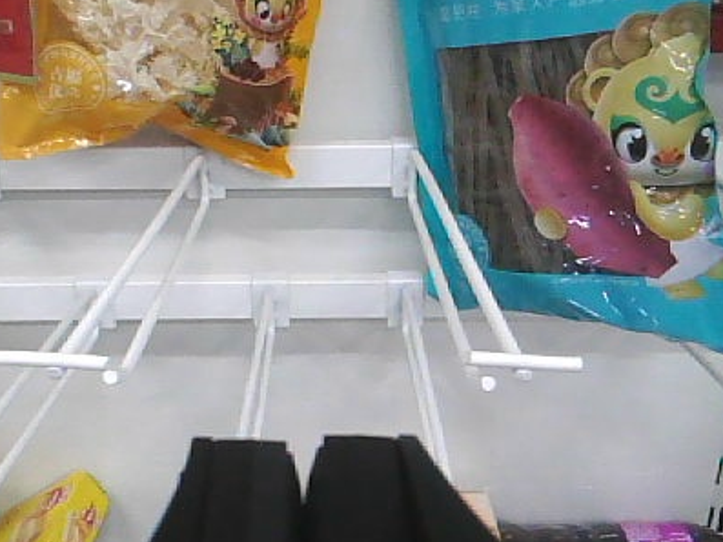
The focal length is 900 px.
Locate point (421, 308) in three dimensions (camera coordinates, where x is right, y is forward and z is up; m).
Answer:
(0.042, 0.629, -0.026)

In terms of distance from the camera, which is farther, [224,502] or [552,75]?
[552,75]

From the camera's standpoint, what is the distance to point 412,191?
23.21 inches

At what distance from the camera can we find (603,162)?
0.494 meters

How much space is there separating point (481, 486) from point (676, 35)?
0.399 meters

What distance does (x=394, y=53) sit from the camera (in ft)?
1.920

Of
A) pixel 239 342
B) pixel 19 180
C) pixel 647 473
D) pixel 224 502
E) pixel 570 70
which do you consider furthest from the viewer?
pixel 647 473

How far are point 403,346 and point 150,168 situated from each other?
0.230 m

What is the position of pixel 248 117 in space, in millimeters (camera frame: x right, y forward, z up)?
(-69, 543, 95)

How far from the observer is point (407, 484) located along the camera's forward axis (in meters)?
0.107

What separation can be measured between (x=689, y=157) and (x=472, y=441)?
0.313 metres

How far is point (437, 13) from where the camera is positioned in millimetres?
528

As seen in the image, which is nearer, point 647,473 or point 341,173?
point 341,173

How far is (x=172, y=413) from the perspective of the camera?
68.8cm

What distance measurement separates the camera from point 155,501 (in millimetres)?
715

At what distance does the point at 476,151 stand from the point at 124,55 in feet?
0.692

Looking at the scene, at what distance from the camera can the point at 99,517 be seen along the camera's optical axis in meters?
0.690

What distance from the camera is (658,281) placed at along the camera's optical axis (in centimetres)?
50.6

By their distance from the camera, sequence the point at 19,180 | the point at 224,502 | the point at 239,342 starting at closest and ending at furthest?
1. the point at 224,502
2. the point at 19,180
3. the point at 239,342

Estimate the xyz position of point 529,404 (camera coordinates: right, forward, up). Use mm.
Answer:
(129, 706, -103)

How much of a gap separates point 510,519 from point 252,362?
0.252 m

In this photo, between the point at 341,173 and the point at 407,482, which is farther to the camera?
the point at 341,173

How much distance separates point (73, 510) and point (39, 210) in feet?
0.742
